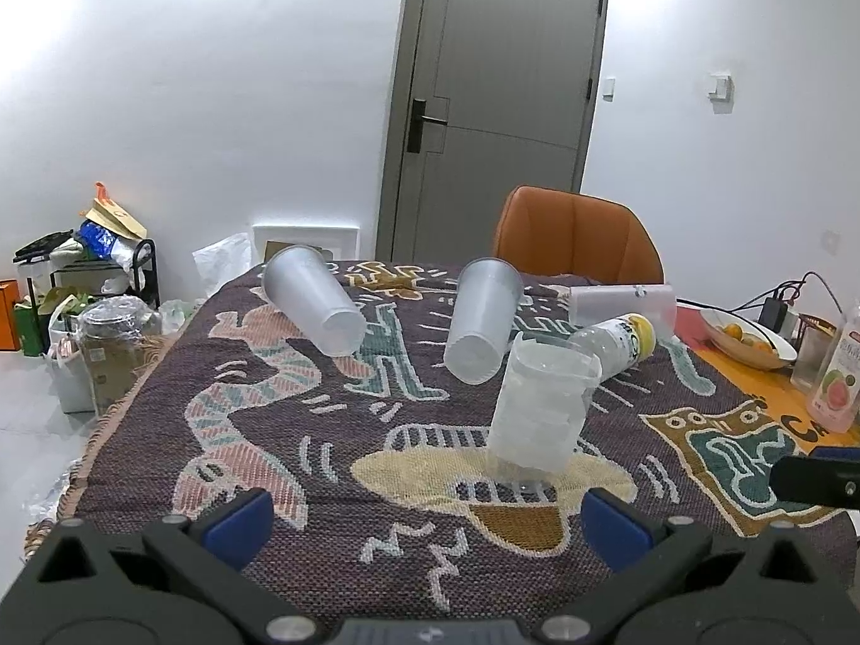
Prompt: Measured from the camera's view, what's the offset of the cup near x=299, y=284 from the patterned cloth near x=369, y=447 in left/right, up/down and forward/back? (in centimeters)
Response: left: 9.2 cm, then up: 15.4 cm, then forward: 12.3 cm

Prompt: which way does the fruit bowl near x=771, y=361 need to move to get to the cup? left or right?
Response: left

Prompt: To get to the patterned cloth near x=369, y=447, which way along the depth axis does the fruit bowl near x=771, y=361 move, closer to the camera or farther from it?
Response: closer

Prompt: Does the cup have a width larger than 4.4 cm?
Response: yes

